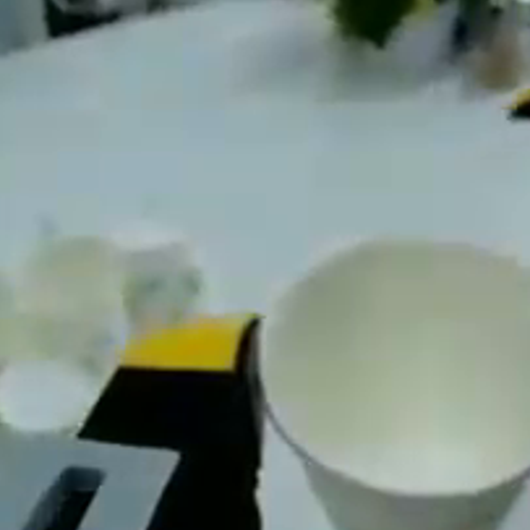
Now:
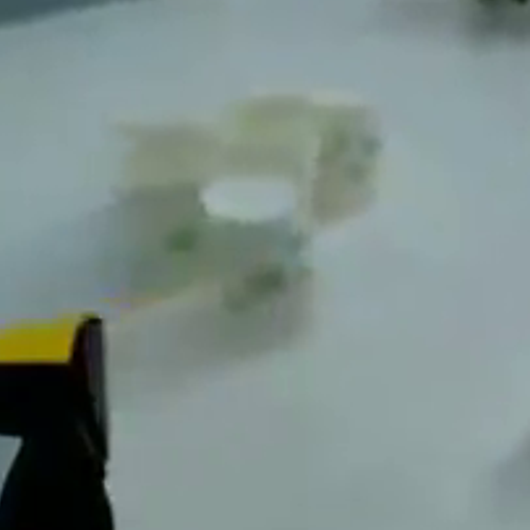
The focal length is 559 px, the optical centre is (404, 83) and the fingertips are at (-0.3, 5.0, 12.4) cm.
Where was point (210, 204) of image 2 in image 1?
out of view
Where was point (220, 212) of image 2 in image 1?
[5, 412]
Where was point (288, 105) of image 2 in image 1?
[90, 247]
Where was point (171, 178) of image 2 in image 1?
out of view
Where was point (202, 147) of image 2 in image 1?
[0, 306]
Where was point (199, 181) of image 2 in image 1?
out of view
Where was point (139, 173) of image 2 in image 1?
out of view
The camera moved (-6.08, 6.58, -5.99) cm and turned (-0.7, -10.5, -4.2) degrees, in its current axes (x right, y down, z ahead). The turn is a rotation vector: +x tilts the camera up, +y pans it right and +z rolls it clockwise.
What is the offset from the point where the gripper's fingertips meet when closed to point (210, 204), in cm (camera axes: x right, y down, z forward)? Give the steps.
Match in image 1: out of view, so can't triangulate
Estimated depth ≈ 26.3 cm
Right of the camera ≈ -9.8 cm
Down from the camera ≈ 6.1 cm
From the fingertips = (right, down, depth) - fingertips = (-9.8, 6.1, 26.3) - (-0.3, 5.0, 12.4) = (-9.5, 1.1, 13.9) cm
Would the fingertips close on that exact spot? no
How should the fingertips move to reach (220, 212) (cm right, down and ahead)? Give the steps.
Match in image 1: (5, 412)
Lens distortion: too large to triangulate
Estimated depth ≈ 25.7 cm
Right of the camera ≈ -9.0 cm
Down from the camera ≈ 6.3 cm
From the fingertips = (right, down, depth) - fingertips = (-9.0, 6.3, 25.7) - (-0.3, 5.0, 12.4) = (-8.7, 1.3, 13.3) cm
Would the fingertips close on that exact spot? no
